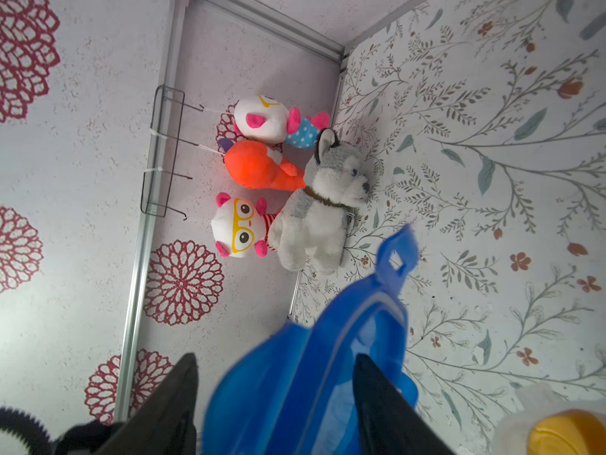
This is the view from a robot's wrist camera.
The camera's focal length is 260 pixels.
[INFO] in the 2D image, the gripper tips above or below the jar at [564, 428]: above
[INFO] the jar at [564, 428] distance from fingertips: 15.3 cm
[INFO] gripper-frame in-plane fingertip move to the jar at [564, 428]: right 14.3 cm, down 5.3 cm
